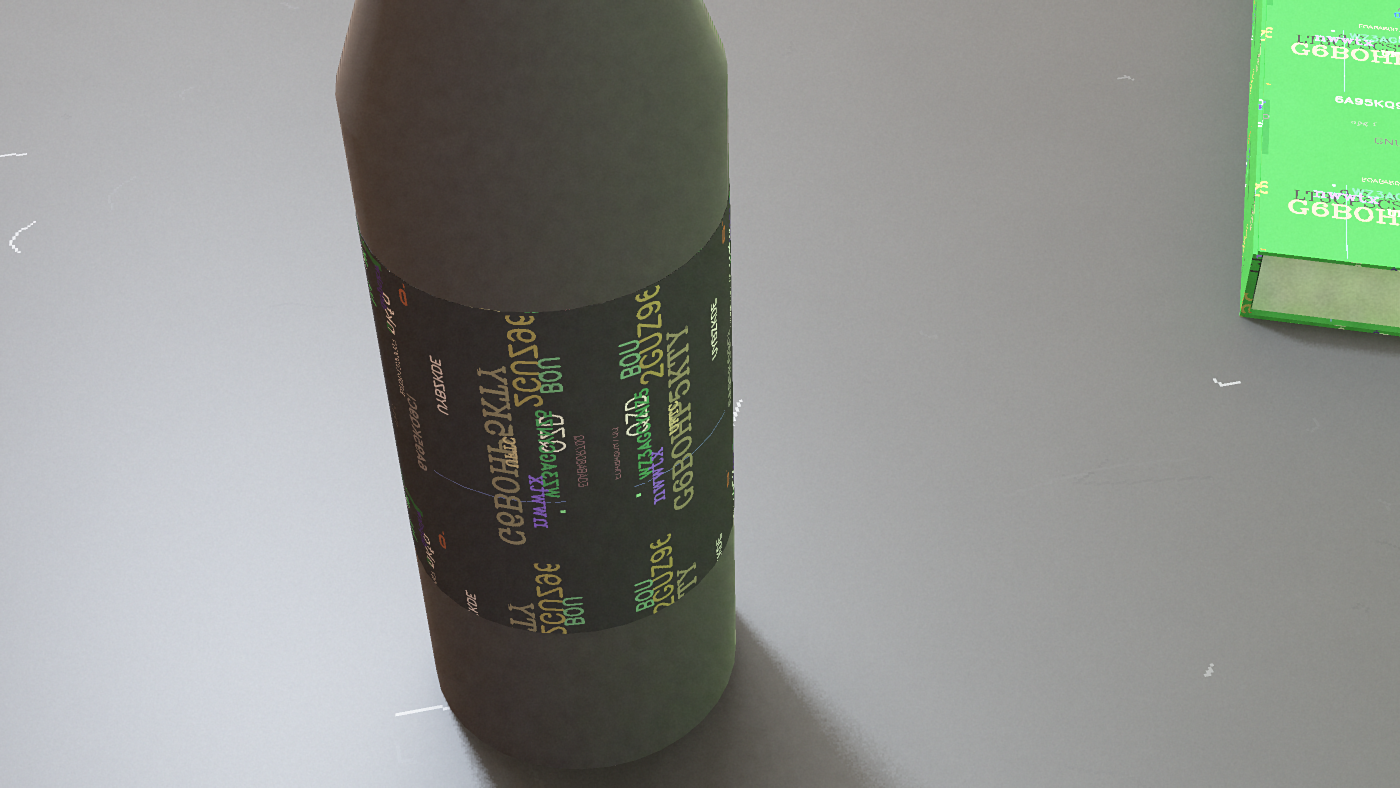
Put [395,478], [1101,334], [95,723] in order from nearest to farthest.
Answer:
1. [95,723]
2. [395,478]
3. [1101,334]

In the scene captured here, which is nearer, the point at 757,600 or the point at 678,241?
the point at 678,241

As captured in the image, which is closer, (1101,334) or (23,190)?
(1101,334)

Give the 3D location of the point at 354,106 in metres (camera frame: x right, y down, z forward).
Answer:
(-0.051, -0.042, 0.299)

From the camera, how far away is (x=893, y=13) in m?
0.57

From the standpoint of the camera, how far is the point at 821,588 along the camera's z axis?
0.42 metres

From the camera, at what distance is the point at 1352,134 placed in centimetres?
49.1

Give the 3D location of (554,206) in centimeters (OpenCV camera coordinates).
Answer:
(-2.1, -2.7, 29.2)

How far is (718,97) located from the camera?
304mm

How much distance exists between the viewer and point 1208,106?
534 mm

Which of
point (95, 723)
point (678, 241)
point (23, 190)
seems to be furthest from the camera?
point (23, 190)

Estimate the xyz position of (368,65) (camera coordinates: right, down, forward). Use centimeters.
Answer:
(-4.8, -4.8, 29.4)

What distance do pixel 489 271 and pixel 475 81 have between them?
3.1 cm

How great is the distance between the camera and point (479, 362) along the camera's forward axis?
314mm

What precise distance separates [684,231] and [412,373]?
5.2 cm

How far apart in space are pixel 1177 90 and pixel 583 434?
0.899ft

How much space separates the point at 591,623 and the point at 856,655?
0.07m

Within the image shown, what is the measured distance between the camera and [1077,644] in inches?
15.90

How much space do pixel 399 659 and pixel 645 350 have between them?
11.8 centimetres

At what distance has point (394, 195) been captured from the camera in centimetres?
29.9

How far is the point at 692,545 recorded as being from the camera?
0.36 metres

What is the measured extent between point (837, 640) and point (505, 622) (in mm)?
79
